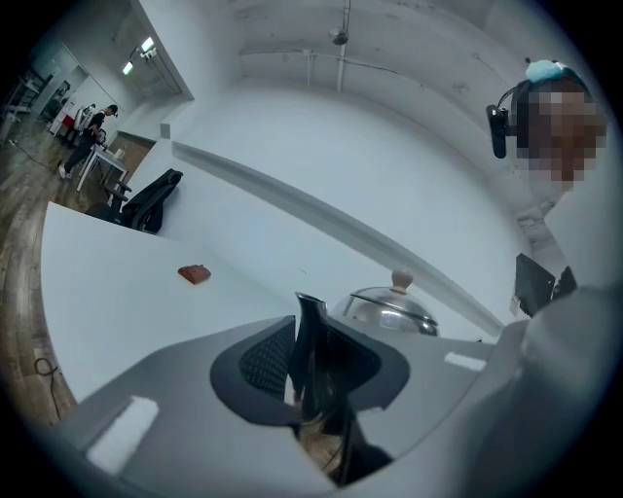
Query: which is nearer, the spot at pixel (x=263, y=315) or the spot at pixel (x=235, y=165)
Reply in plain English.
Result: Should be the spot at pixel (x=263, y=315).
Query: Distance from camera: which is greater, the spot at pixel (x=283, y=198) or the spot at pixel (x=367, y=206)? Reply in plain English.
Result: It's the spot at pixel (x=283, y=198).
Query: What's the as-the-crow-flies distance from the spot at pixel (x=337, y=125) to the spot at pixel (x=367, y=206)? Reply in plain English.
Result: approx 88.4 centimeters
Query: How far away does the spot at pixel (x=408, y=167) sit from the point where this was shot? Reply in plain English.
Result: Roughly 107.9 centimeters.
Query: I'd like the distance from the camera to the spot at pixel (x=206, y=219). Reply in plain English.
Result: 117.7 centimeters or so.
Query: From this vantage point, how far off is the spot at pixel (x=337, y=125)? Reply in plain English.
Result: 115.1 centimeters or so.
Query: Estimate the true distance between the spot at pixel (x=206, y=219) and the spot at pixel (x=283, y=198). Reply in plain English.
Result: Roughly 74.3 centimeters.
